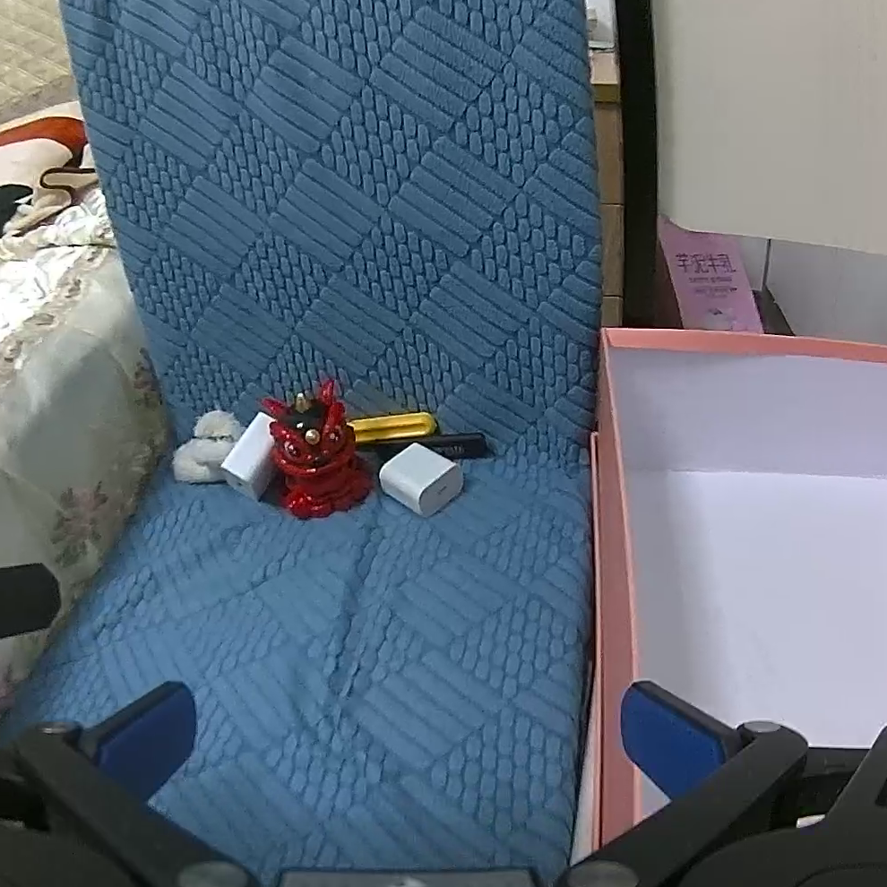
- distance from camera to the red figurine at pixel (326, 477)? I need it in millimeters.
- 456 millimeters
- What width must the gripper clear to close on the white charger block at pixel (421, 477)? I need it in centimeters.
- 5.1 centimeters
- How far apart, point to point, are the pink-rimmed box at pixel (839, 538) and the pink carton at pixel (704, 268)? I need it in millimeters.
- 826 millimeters
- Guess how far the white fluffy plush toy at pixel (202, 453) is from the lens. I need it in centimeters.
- 48.3 centimeters
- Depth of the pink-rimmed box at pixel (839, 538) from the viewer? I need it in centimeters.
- 38.5 centimeters
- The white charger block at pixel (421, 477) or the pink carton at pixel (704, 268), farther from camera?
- the pink carton
